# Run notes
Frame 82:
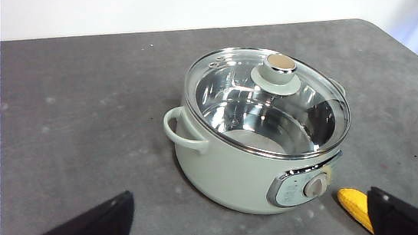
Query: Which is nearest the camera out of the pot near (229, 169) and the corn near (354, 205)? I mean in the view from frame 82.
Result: the pot
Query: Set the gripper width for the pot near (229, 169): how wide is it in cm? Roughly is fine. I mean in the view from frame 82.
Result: 21 centimetres
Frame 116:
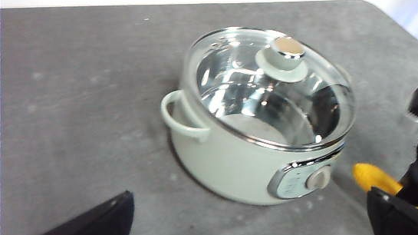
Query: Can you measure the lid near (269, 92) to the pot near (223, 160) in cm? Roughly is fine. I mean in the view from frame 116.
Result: 18 centimetres
